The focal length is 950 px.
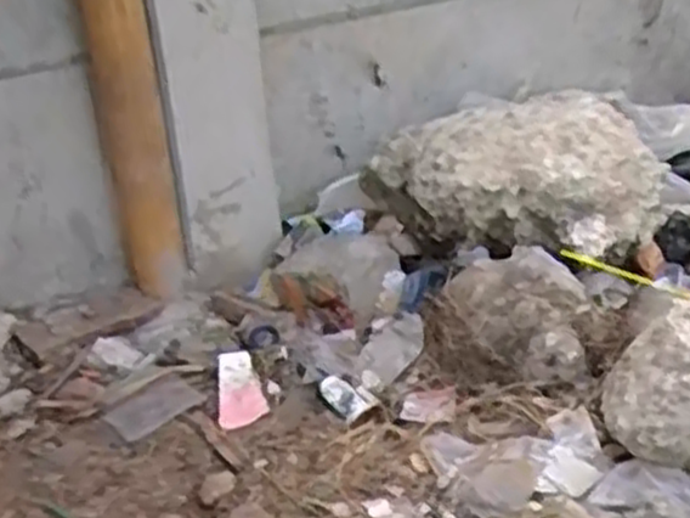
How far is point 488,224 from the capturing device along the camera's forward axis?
4.780ft

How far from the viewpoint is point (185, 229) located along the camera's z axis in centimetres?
155.8

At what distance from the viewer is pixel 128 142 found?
1448 mm

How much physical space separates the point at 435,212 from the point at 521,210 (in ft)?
0.425

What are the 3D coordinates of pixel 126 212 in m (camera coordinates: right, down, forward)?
(-0.340, -0.073, 1.487)

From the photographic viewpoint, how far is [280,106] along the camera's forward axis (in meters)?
1.560

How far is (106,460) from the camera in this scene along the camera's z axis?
49.94 inches

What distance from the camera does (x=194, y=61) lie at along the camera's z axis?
1.449m

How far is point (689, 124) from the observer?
1.751 metres

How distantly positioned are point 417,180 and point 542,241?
0.701 ft

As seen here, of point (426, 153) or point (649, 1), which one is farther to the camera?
point (649, 1)

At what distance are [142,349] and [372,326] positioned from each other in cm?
35.1

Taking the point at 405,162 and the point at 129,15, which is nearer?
the point at 129,15

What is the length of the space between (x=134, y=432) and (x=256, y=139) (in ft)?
1.717

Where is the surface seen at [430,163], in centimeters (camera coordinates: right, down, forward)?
(13.2, -14.7, 146.0)

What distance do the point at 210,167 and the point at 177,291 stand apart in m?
0.216

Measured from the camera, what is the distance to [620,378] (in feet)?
4.060

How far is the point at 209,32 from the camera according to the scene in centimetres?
144.3

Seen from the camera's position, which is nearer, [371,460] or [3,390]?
[371,460]

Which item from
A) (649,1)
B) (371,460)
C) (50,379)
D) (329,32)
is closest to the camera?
(371,460)

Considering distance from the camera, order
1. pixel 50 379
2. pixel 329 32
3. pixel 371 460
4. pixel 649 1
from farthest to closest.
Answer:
pixel 649 1
pixel 329 32
pixel 50 379
pixel 371 460

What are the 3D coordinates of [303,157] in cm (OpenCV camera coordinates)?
(-7.2, -17.5, 163.7)

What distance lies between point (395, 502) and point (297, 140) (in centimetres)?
68.6
